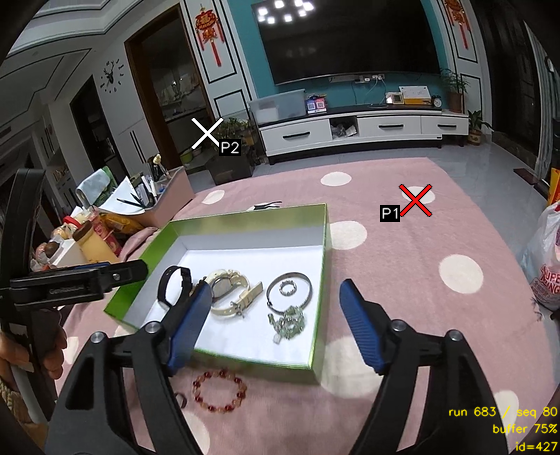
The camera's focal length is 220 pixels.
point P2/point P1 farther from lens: point P2
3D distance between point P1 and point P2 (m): 3.92
